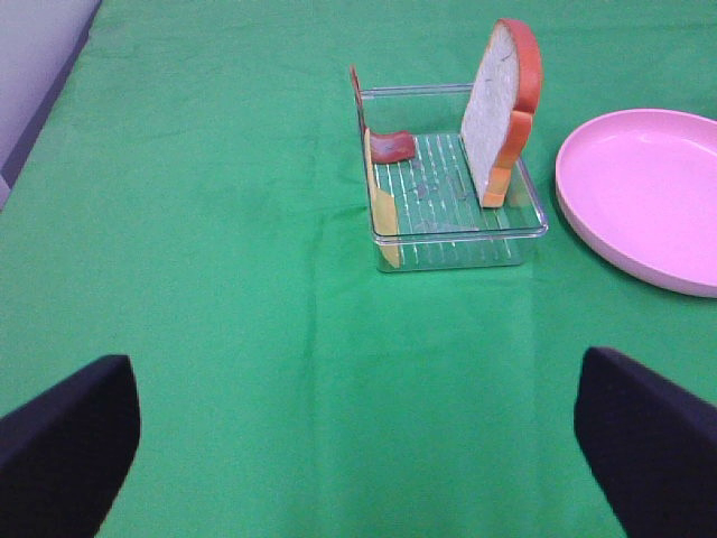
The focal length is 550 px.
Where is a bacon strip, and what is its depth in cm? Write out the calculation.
Location: (393, 146)
Edge pixels: (392, 133), (392, 163)
Span in the image = 163 − 133 = 30 px
Actual span ≈ 3.0 cm
Depth = focal length × actual span ÷ span in the image = 550 × 3.0 ÷ 30 = 55.0 cm
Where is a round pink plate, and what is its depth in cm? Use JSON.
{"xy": [645, 202], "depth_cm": 48.5}
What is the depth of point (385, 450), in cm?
35.5
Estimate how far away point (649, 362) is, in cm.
39.6
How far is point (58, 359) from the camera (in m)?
0.40
